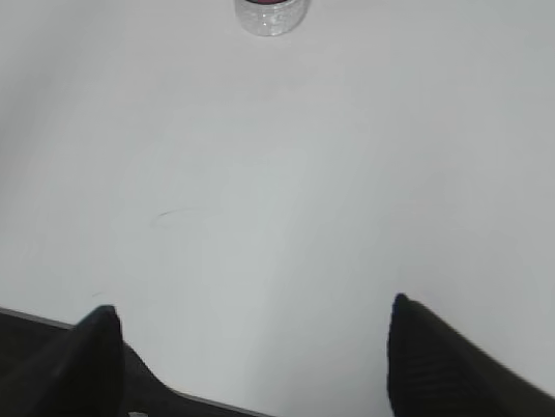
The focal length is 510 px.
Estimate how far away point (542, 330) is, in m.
0.33
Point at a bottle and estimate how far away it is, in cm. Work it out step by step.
Pixel: (270, 16)
Edge pixels: (238, 18), (302, 18)
Size in the image = 302 - 238 = 64 px
True size ~ 5.9 cm
Depth = focal length * true size / size in the image = 510 * 5.9 / 64 = 47.0 cm
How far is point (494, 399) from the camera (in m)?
0.08
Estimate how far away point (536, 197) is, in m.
0.37
